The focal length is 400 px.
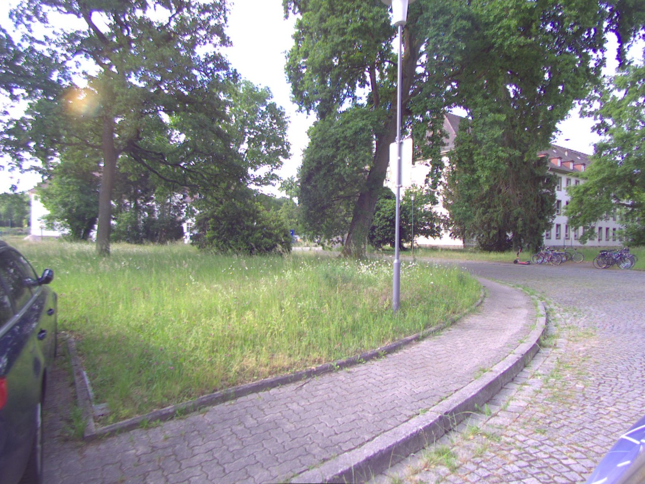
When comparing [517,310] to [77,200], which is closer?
[517,310]

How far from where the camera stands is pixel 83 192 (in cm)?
4059

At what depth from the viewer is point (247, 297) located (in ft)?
20.8

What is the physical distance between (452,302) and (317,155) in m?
11.1

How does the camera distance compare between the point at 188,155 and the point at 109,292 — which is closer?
the point at 109,292

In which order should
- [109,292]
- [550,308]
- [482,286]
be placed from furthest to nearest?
[482,286], [550,308], [109,292]

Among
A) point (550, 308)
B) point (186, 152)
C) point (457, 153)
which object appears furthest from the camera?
point (186, 152)

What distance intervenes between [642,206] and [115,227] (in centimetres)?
5274

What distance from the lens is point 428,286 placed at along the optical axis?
26.7 feet

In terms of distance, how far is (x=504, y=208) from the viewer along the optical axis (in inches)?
1287

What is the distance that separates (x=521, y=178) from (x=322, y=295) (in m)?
30.9

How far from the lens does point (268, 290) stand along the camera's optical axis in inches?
241

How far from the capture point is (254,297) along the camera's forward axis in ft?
20.8

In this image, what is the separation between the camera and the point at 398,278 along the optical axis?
26.5 ft

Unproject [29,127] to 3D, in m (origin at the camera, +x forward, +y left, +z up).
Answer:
(12.57, 9.42, 3.53)

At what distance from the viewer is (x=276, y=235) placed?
24900 mm

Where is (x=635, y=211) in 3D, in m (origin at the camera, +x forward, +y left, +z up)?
(42.74, -32.68, 3.11)

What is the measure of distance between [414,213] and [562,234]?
34.0 meters

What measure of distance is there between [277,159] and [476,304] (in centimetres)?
3149

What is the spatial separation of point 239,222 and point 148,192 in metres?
19.3

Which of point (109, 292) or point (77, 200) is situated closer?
point (109, 292)

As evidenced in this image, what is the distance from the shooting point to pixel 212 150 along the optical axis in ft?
68.4

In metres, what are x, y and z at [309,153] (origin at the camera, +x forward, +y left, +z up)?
(18.01, 0.61, 3.82)
